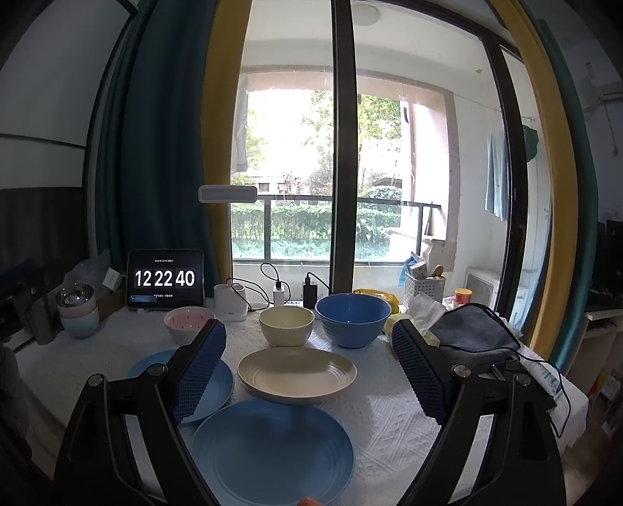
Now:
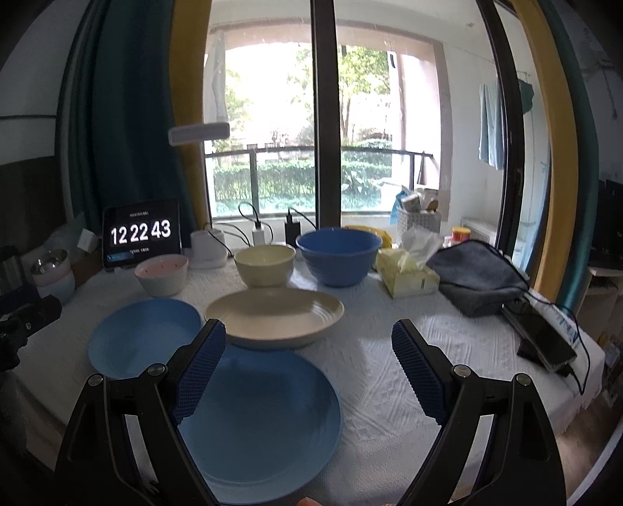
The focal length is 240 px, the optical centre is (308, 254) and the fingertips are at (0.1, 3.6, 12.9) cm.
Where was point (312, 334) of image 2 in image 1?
[329, 394]
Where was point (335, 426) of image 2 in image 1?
[348, 464]
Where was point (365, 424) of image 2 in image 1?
[371, 462]
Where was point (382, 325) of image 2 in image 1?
[387, 385]
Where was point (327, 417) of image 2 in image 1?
[342, 458]
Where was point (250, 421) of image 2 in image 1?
[277, 461]
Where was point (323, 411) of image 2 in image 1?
[338, 453]
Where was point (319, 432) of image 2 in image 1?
[335, 470]
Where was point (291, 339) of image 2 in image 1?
[312, 398]
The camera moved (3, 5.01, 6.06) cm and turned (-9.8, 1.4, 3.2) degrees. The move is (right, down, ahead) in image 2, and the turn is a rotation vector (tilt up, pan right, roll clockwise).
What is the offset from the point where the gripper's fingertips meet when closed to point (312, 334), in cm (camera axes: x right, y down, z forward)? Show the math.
Match in image 1: (329, 394)
Lens distortion: too large to triangulate
Estimated depth ≈ 25.4 cm
Right of the camera ≈ 0.4 cm
Down from the camera ≈ 8.9 cm
From the fingertips = (right, down, depth) − fingertips = (0.4, 8.9, 25.4) − (0.1, 3.6, 12.9) = (0.3, 5.3, 12.5) cm
Between the fingers? no
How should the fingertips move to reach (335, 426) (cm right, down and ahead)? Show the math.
Match in image 1: (348, 464)
Lens distortion: too large to triangulate
Estimated depth ≈ 16.9 cm
Right of the camera ≈ 2.4 cm
Down from the camera ≈ 15.1 cm
From the fingertips = (right, down, depth) − fingertips = (2.4, 15.1, 16.9) − (0.1, 3.6, 12.9) = (2.3, 11.5, 4.0) cm
Between the fingers? no
